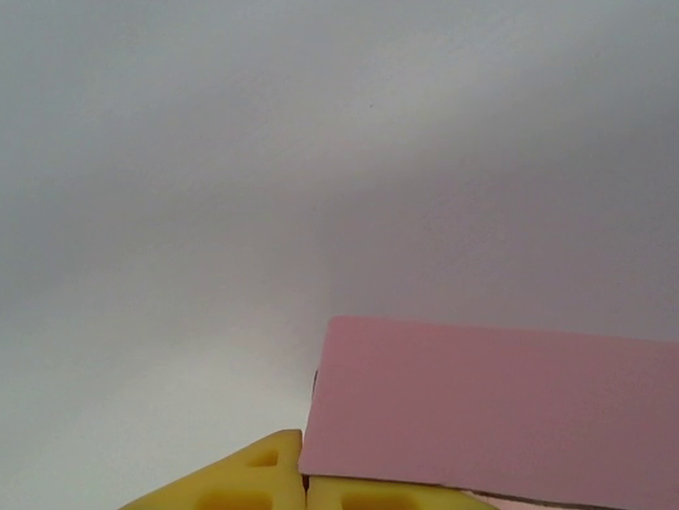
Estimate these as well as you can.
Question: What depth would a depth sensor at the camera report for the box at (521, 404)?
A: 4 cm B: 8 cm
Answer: B: 8 cm

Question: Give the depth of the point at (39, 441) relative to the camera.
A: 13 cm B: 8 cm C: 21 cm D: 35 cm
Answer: C: 21 cm

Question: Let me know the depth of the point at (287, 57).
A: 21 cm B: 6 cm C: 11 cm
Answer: A: 21 cm

